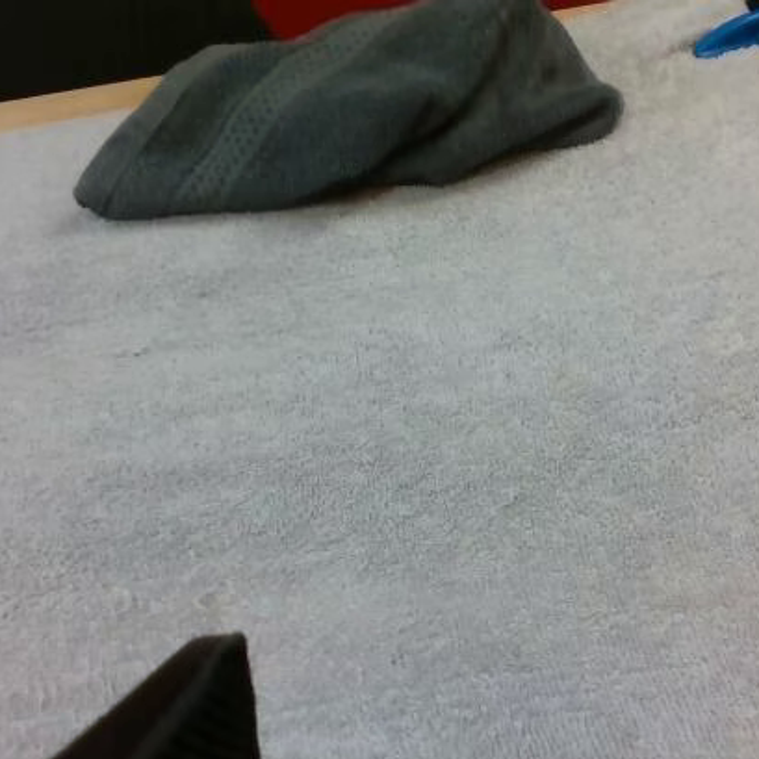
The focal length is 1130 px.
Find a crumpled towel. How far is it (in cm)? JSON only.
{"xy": [351, 97], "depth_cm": 55.0}
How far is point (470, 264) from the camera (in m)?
0.53
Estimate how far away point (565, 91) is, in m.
0.58
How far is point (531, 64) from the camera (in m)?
0.58
